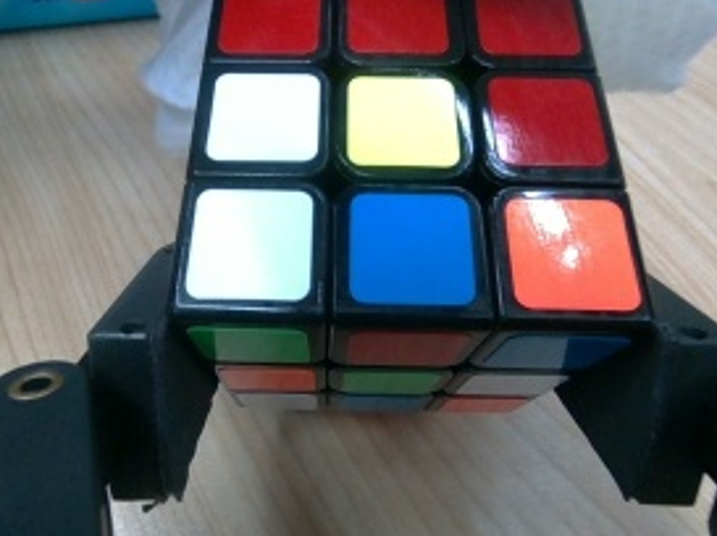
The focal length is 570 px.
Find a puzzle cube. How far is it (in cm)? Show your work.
Pixel: (411, 145)
Opposite edges: (185, 195), (623, 195)
Span in pixels = 623 − 185 = 438 px
True span ≈ 4.8 cm
Distance = focal length × true span ÷ span in pixels = 570 × 4.8 ÷ 438 = 6.2 cm
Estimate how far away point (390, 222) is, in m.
0.060
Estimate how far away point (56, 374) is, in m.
0.062
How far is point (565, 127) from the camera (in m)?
0.067
